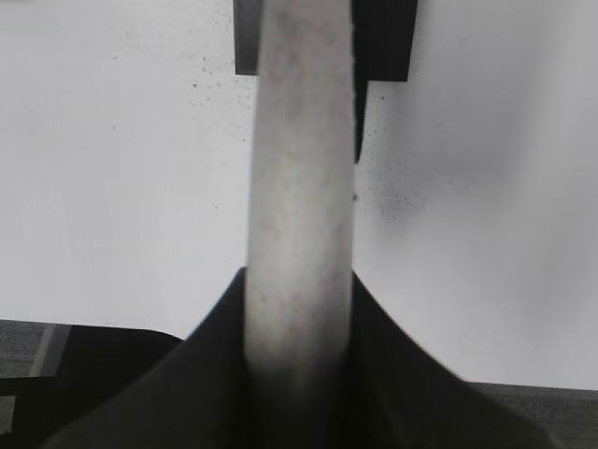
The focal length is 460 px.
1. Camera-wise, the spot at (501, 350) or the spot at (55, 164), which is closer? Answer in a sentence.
The closer one is the spot at (55, 164).
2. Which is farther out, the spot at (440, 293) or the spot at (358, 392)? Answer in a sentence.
The spot at (440, 293) is further away.
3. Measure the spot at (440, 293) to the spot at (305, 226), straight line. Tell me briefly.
About 21.2 cm.
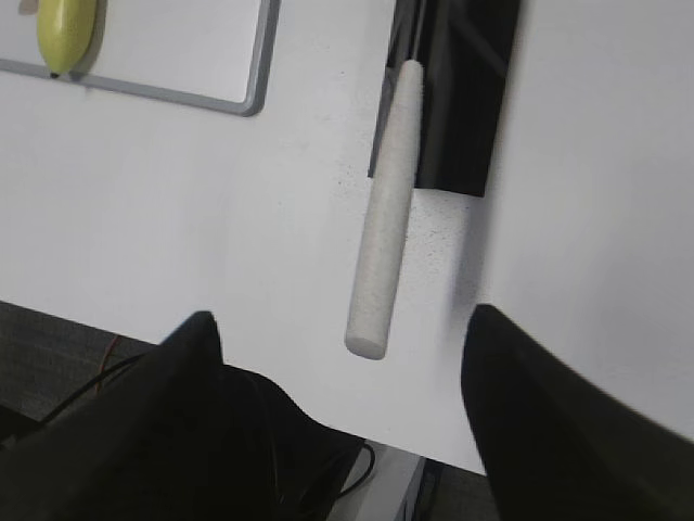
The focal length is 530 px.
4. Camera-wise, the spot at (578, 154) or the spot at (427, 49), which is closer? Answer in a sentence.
The closer one is the spot at (427, 49).
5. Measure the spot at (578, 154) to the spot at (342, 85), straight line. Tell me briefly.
About 16.0 cm.
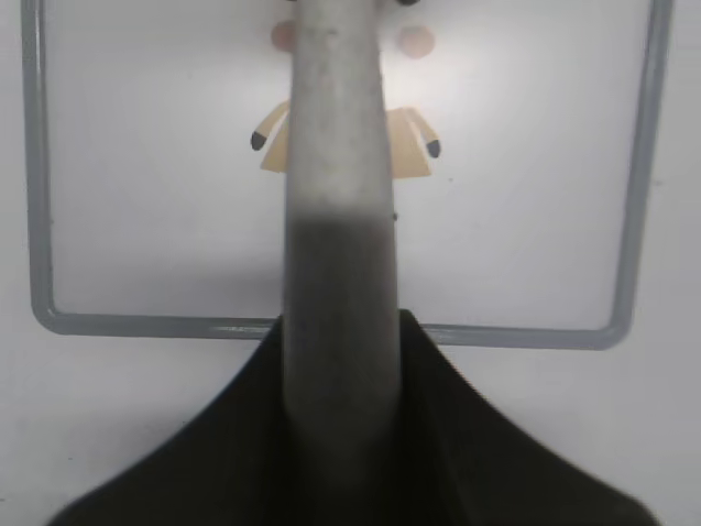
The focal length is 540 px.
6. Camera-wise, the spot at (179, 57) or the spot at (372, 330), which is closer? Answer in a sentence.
The closer one is the spot at (372, 330).
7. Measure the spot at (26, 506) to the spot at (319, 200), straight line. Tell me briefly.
About 22.3 cm.
